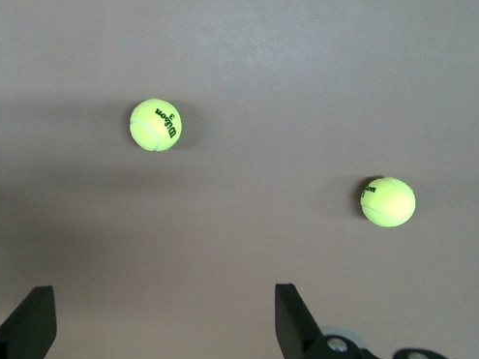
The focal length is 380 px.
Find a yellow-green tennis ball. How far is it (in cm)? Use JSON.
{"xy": [154, 120], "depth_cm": 46.7}
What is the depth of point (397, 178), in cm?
54.6
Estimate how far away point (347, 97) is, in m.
0.520
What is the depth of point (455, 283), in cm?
58.4
